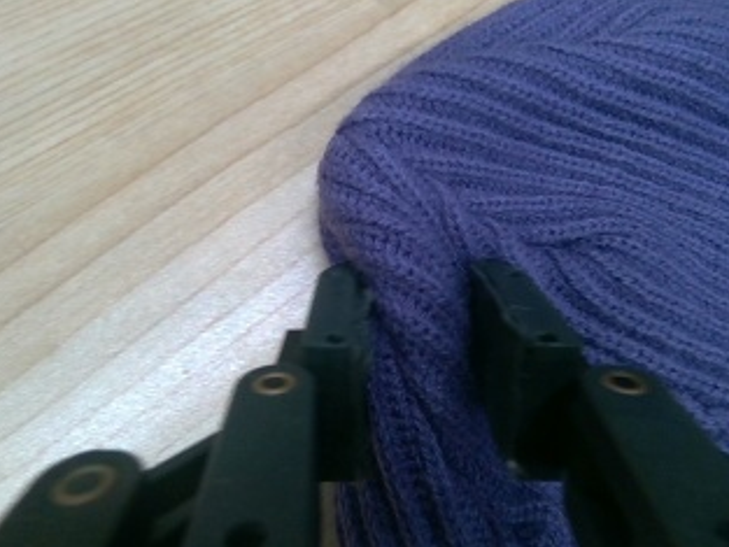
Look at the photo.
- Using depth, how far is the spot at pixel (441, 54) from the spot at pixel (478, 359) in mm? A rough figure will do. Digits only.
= 68
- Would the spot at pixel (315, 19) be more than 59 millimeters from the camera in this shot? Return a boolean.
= true
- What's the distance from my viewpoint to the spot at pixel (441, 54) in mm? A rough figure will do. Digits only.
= 112
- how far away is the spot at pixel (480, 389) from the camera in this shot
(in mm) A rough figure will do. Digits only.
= 90
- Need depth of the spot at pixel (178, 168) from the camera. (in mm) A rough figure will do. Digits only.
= 118
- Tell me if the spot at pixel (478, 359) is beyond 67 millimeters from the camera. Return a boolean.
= true
